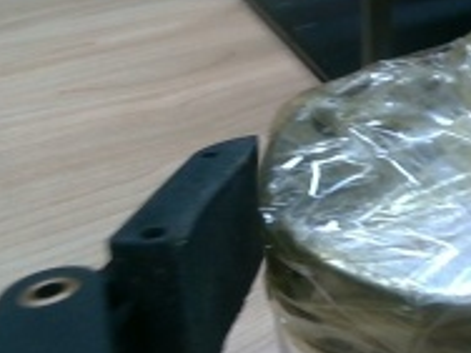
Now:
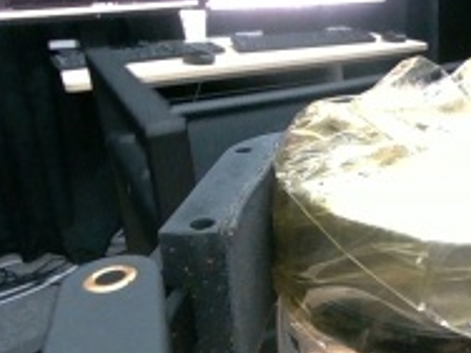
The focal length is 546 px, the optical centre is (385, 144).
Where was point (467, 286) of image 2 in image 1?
moved
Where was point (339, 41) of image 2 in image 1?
out of view
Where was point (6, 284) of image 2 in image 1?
hidden
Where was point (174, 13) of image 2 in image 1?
out of view
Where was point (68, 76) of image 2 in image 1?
out of view
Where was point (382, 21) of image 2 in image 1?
out of view
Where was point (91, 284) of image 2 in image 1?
on the gripper
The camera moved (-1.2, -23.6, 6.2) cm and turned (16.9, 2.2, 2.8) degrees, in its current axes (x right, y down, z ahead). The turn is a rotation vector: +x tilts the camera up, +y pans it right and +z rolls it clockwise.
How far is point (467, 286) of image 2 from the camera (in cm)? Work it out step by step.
In image 1: it moved, so can't triangulate
Depth by eye ~ 6.8 cm
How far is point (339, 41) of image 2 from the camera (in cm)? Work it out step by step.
In image 1: out of view, so can't triangulate
Depth by eye ~ 177.1 cm
